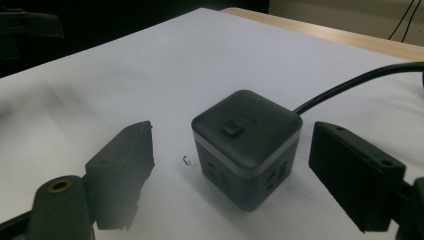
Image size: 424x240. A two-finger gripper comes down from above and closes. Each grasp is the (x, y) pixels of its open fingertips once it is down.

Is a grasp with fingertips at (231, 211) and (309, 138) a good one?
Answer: Yes

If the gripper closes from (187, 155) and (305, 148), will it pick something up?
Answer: Yes

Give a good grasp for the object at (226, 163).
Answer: [[187, 152], [303, 143]]

